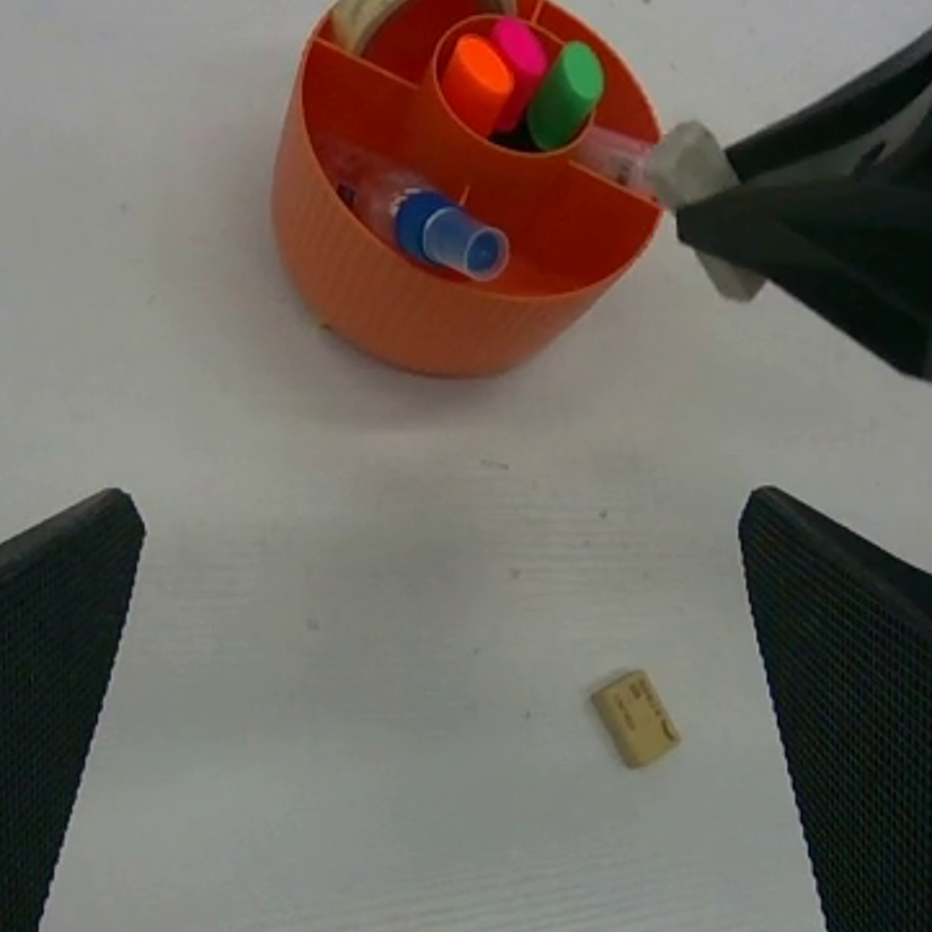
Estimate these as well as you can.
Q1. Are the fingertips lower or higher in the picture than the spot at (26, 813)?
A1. higher

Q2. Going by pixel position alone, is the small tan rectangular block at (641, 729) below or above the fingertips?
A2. below

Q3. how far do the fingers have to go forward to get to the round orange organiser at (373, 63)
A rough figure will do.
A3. approx. 27 cm

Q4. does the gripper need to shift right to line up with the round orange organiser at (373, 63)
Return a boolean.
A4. false

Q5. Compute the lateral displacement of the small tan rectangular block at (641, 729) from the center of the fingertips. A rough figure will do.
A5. 7 cm right

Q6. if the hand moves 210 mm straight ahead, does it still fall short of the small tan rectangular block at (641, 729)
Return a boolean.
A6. false

